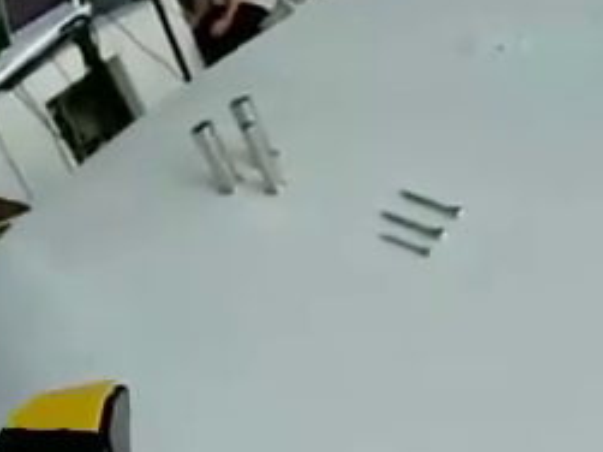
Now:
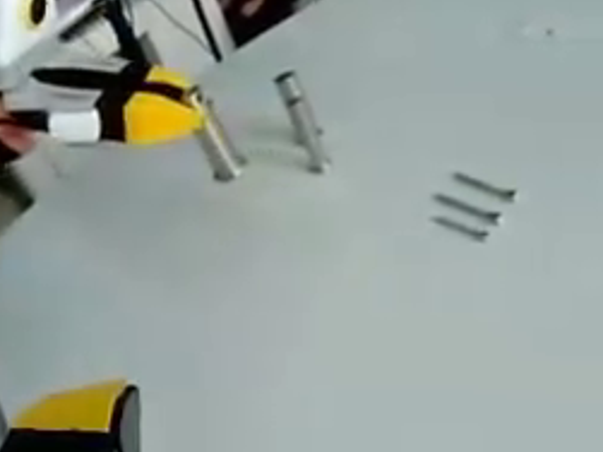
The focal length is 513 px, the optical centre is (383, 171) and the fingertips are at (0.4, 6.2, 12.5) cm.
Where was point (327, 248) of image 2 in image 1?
[280, 267]
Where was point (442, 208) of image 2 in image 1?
[389, 226]
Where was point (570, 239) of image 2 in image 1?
[513, 252]
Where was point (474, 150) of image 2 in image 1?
[423, 165]
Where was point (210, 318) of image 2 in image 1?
[172, 335]
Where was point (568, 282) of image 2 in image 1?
[509, 294]
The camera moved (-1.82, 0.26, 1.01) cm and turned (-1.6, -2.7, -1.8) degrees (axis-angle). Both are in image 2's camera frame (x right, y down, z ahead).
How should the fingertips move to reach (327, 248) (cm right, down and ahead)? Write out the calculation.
Match in image 1: (280, 267)
Lens distortion: too large to triangulate
Depth ≈ 32.7 cm
Right of the camera = (x − centre x) × depth / focal length = (327 − 383) × 32.7 / 513 = -3.6 cm
Down from the camera = (y − centre y) × depth / focal length = (248 − 171) × 32.7 / 513 = 4.9 cm
Offset = (right, down, depth) − fingertips = (-3.6, 4.9, 32.7) − (0.4, 6.2, 12.5) = (-4.0, -1.3, 20.2) cm
Between the fingers? no
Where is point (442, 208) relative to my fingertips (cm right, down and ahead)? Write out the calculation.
Match in image 1: (389, 226)
Lens distortion: small
Corrected for the turn = (389, 226) rotated by (1.6, 2.7, 1.8) degrees = (412, 212)
Parallax in x = 412 − 442 = -30 px
Pixels from centre = 412 − 383 = 29 px
Depth = (focal length × move right − pixels from centre × move ahead) / parallax = (513 × (-1.82) − 29 × 1.01) / (-30) = (-933.66 − 29.29) / (-30) = -962.95 / (-30) = 32.1 cm
Right of the camera = (x − centre x) × depth / focal length = (442 − 383) × 32.1 / 513 = 3.7 cm
Down from the camera = (y − centre y) × depth / focal length = (208 − 171) × 32.1 / 513 = 2.3 cm
Offset = (right, down, depth) − fingertips = (3.7, 2.3, 32.1) − (0.4, 6.2, 12.5) = (3.3, -3.9, 19.6) cm
Between the fingers? no
